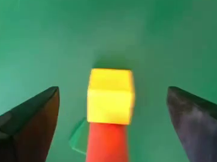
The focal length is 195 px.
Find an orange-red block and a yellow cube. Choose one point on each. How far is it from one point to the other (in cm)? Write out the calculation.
Orange-red block: pixel (107, 146), depth ≈ 11.8 cm
Yellow cube: pixel (110, 96), depth ≈ 12.3 cm
Gap in the image plane ≈ 3.0 cm
Depth gap = 12.3 - 11.8 = 0.5 cm
Straight-line distance = √(gap in the image plane² + depth gap²) = √(3.0² + 0.5²) = 3.0 cm
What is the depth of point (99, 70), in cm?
14.5
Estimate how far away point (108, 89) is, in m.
0.12
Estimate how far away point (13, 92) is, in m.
0.17
